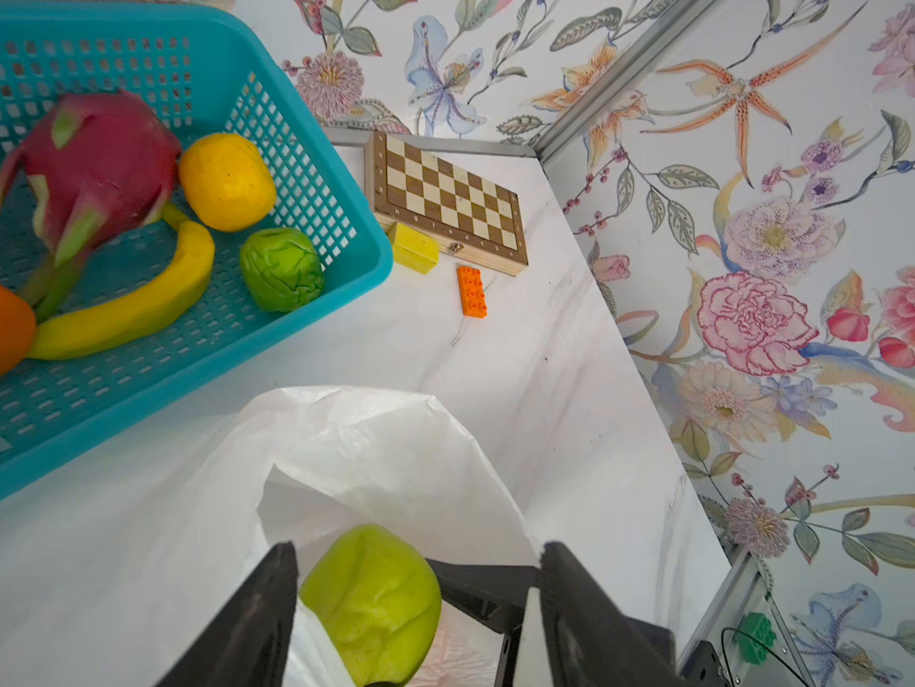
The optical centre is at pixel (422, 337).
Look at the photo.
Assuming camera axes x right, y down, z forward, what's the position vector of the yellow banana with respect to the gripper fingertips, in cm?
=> (-22.4, -5.3, 20.0)
